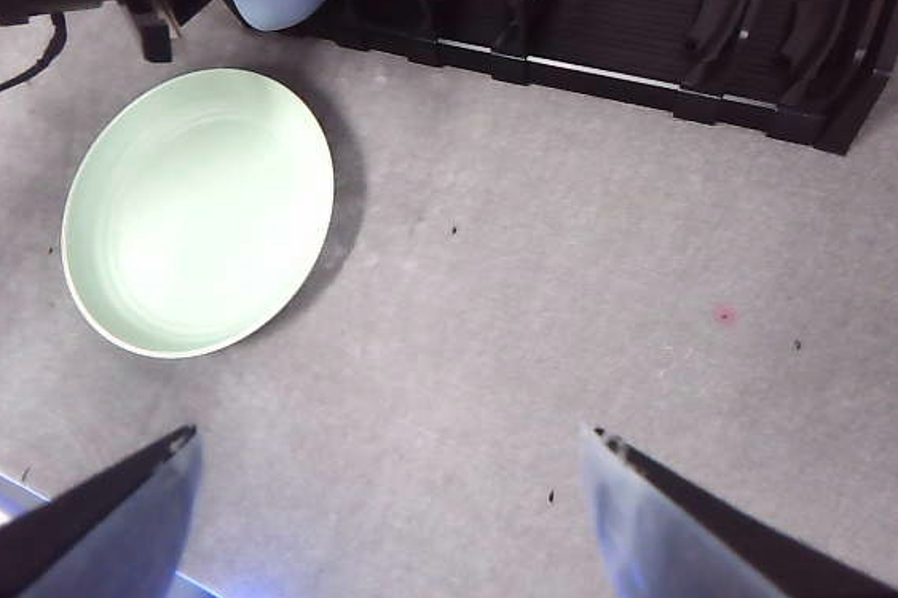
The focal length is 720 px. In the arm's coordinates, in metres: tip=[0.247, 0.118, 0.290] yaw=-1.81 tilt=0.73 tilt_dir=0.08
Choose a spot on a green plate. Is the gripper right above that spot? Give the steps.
Green plate: pixel (198, 204)
Spot straight below the gripper: (541, 509)
Offset right in the image ≈ -0.222 m
Offset up in the image ≈ 0.202 m
Image right, in the arm's axes = (cos(yaw), sin(yaw)) = (cos(-1.81), sin(-1.81)) = (-0.237, -0.972)
Image up, in the arm's axes = (-sin(yaw), cos(yaw)) = (0.972, -0.237)
Move = offset right × image right + offset up × image up = -0.222 × (-0.237, -0.972) + 0.202 × (0.972, -0.237) = (0.249, 0.168) m
Goal = tip + move = (0.247, 0.118) + (0.249, 0.168) = (0.496, 0.286) m
Distance to move = √(0.249² + 0.168²) = 0.300 m
Lined up (within 0.02 m)? 0.300 ≥ 0.02, so no
